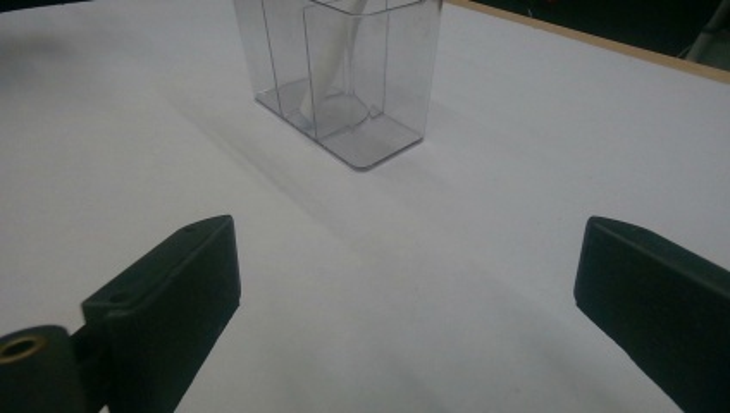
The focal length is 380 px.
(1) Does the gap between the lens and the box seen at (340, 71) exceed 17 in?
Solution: No.
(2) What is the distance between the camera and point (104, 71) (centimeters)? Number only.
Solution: 31.5
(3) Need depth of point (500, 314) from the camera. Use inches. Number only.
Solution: 6.0
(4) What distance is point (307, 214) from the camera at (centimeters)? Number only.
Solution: 19.4
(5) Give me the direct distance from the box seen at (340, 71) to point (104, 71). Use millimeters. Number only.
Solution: 250
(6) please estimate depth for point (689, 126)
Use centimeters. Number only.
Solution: 27.4
